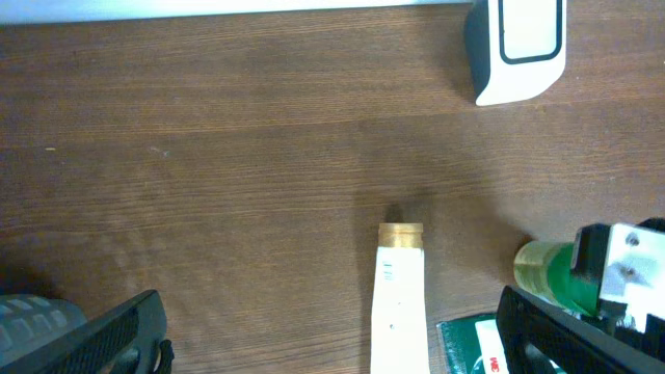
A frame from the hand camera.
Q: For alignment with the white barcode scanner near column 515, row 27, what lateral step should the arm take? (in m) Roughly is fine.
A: The left-right offset of the white barcode scanner near column 515, row 27 with respect to the end effector is 0.19 m right.
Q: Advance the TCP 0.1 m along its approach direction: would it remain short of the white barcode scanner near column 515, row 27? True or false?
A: true
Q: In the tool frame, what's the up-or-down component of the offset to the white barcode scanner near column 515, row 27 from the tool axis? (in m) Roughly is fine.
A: To bring the jaws onto the white barcode scanner near column 515, row 27 vertically in the wrist view, the gripper should travel 0.07 m up.
